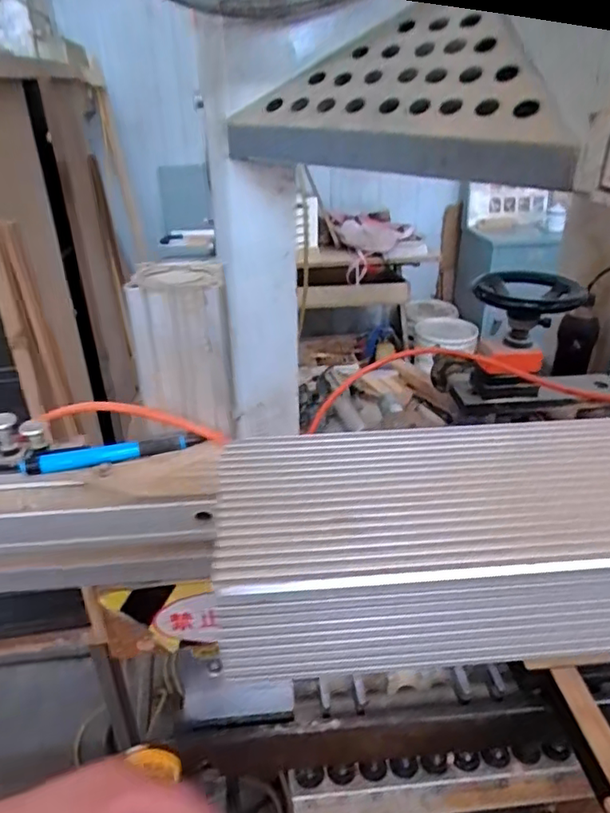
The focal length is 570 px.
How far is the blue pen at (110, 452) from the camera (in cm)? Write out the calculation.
Edges: (17, 466), (202, 442)
Actual size across the view ≈ 13.3 cm
Size in the image = sqrt((202 - 17)^2 + (466 - 442)^2) = 187 px
Depth = focal length * actual size / size in the image = 570 * 13.3 / 187 = 40.5 cm
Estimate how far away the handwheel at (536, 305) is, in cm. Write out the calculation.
Edges: (473, 293), (589, 293)
Actual size across the view ≈ 13.6 cm
Size in the image = 589 - 473 = 116 px
Depth = focal length * actual size / size in the image = 570 * 13.6 / 116 = 66.8 cm
